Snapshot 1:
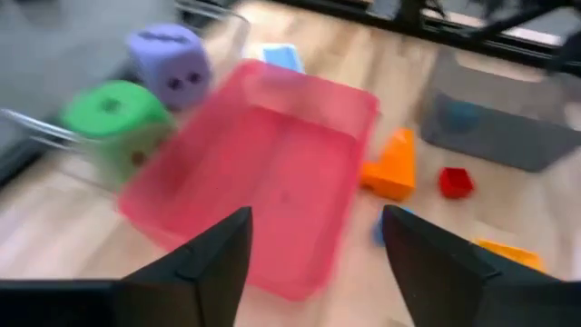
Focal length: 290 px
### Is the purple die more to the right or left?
left

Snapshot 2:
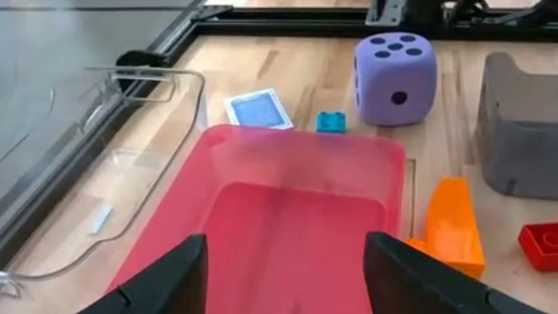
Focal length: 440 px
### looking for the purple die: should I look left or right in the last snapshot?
right

